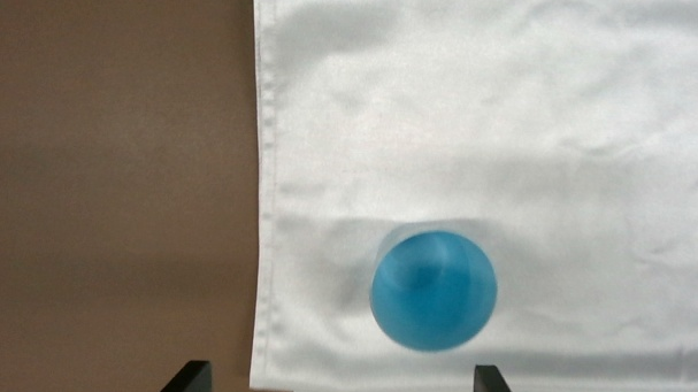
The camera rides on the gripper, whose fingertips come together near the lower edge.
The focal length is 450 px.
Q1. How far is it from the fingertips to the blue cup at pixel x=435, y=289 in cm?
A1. 16.9

